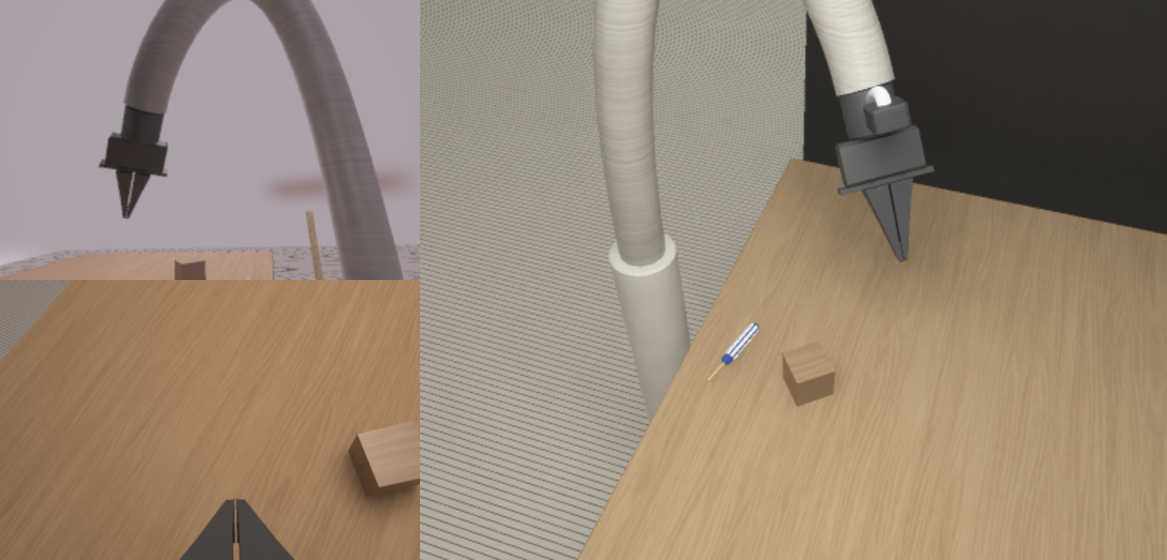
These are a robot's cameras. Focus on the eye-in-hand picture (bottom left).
(1) Is the cube at (391,459) less than 90 millimeters away from the gripper tips or not?
Solution: no
